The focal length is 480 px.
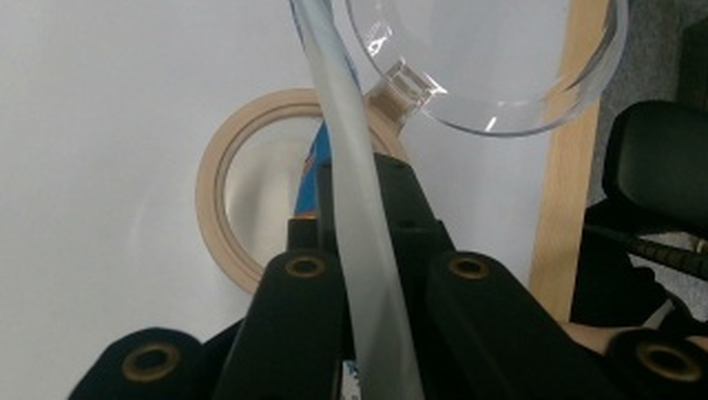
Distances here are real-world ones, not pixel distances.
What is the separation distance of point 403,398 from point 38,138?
241 mm

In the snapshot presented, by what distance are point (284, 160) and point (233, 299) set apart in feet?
0.257

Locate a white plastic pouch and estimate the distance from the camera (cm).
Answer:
(352, 162), 9.5 cm

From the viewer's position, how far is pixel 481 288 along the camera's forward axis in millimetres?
74

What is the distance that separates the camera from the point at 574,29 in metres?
0.336

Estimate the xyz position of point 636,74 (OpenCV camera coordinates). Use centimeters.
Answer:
(64.5, -28.9, 113.7)

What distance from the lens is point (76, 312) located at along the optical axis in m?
0.227

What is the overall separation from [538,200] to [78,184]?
10.31 inches

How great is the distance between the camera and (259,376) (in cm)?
5.6

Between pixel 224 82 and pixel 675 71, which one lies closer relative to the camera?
pixel 224 82

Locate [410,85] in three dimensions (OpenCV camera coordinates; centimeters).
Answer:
(1.9, -3.9, 16.5)

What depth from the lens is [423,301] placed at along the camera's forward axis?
0.267 feet

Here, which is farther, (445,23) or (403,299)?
(445,23)

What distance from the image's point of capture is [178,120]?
0.254 metres

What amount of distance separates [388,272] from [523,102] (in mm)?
93

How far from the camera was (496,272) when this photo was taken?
0.078 m

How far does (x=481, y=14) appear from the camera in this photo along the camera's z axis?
0.310 metres

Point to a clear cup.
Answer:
(487, 34)

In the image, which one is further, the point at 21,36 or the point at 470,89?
the point at 21,36
